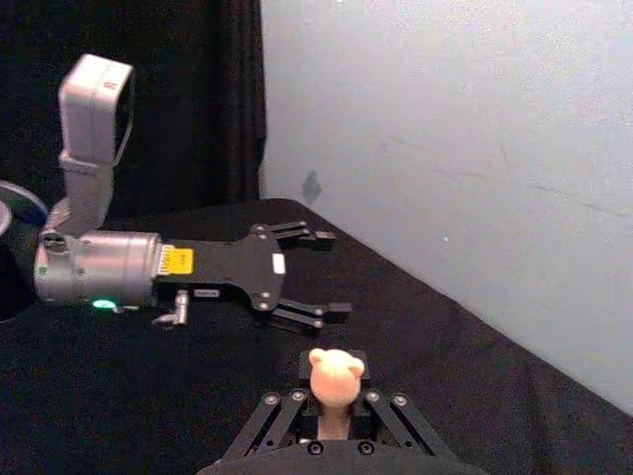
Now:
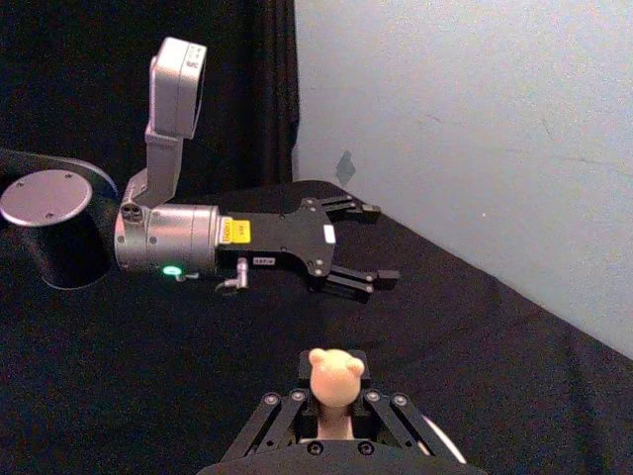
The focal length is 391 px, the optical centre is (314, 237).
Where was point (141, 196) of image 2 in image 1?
[64, 225]
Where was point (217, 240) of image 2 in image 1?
[154, 271]
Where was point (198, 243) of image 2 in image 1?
[132, 275]
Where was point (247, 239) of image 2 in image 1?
[189, 270]
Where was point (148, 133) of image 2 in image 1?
[65, 158]
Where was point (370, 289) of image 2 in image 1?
[319, 324]
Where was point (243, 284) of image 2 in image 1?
[182, 319]
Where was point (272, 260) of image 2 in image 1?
[216, 292]
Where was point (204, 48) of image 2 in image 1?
[128, 67]
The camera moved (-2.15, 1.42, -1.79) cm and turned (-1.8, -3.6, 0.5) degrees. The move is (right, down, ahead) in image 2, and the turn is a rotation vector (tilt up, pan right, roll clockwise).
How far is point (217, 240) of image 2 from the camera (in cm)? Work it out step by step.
In image 1: (154, 271)
Lens distortion: small
Corrected for the turn = (154, 271) rotated by (1.8, 3.6, -0.5) degrees = (183, 259)
Parallax in x = 183 - 217 = -34 px
Pixels from centre = 183 - 314 = -131 px
Depth = (focal length * move right - pixels from centre * move ahead) / parallax = (391 * (-2.15) - (-131) * (-1.79)) / (-34) = (-840.65 - 234.49) / (-34) = -1075.14 / (-34) = 31.6 cm
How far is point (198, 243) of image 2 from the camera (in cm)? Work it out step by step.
In image 1: (132, 275)
Lens distortion: small
Corrected for the turn = (132, 275) rotated by (1.8, 3.6, -0.5) degrees = (162, 263)
Parallax in x = 162 - 198 = -36 px
Pixels from centre = 162 - 314 = -152 px
Depth = (focal length * move right - pixels from centre * move ahead) / parallax = (391 * (-2.15) - (-152) * (-1.79)) / (-36) = (-840.65 - 272.08) / (-36) = -1112.73 / (-36) = 30.9 cm
